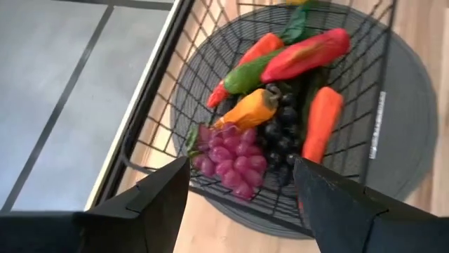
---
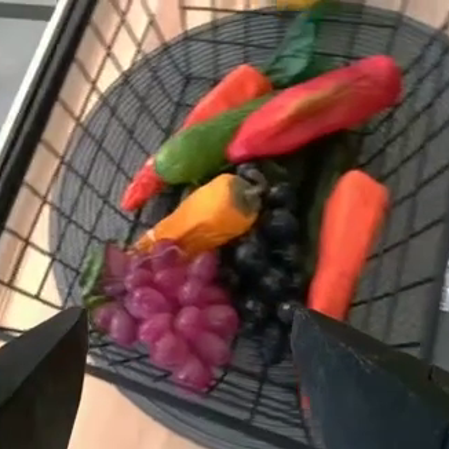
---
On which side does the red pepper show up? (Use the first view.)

Right.

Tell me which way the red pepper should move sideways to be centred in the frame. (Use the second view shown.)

Left.

